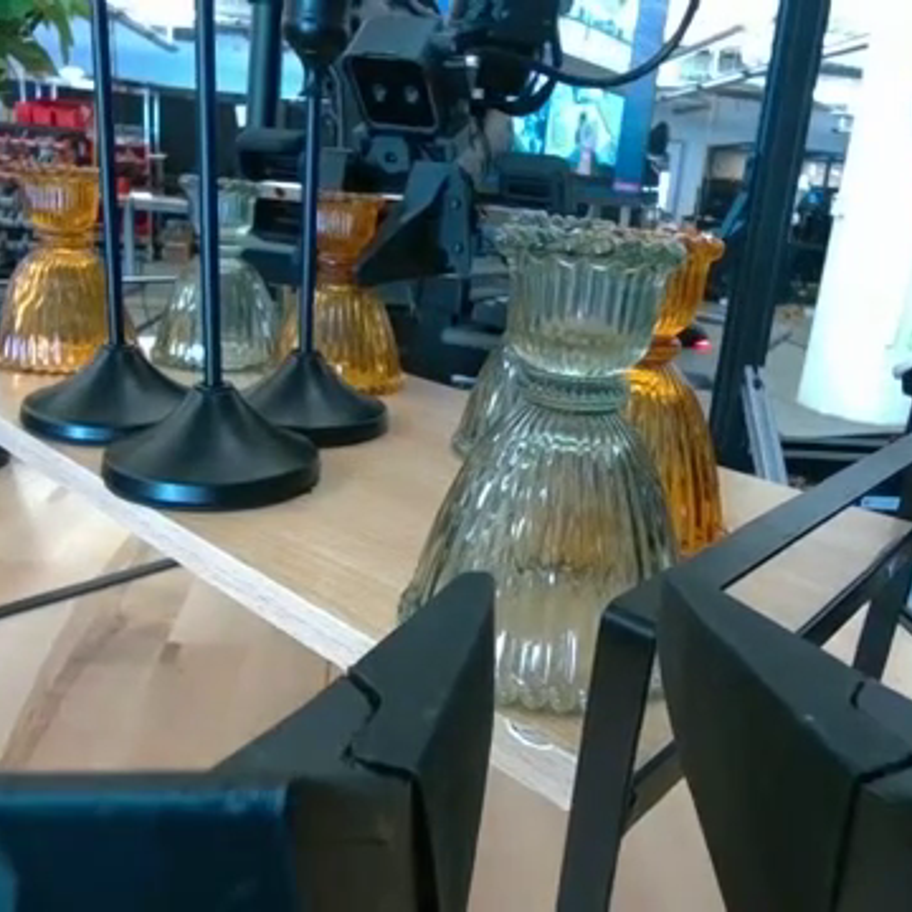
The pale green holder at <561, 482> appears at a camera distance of 6 inches.
